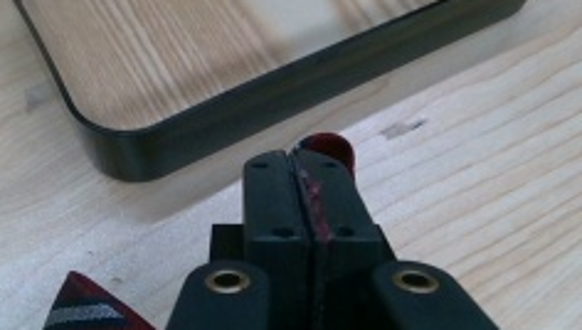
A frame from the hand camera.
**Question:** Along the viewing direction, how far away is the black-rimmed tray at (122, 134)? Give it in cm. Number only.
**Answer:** 14.4

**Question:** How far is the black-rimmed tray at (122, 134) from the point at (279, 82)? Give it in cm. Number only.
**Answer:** 5.1

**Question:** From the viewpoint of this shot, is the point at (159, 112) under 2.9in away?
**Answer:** nope

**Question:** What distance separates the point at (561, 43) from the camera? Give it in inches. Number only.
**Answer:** 9.0

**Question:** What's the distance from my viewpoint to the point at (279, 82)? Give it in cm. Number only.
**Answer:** 16.6

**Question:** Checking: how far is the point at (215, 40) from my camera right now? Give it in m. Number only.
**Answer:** 0.193

